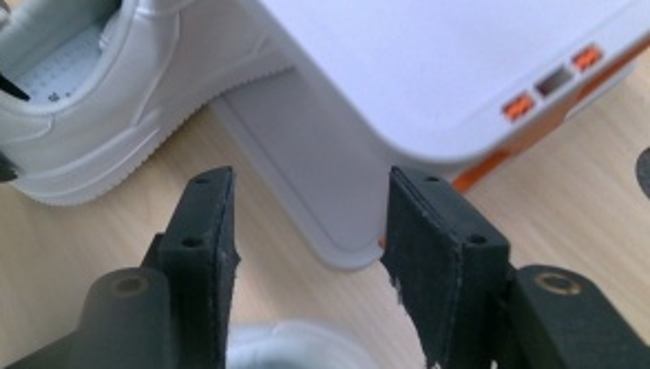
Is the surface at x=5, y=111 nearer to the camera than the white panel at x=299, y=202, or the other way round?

The surface at x=5, y=111.

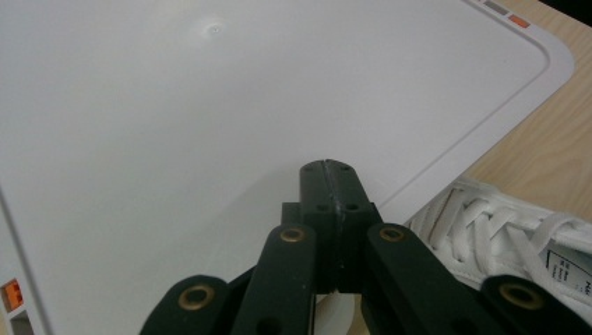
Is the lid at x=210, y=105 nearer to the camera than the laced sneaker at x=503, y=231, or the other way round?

The lid.

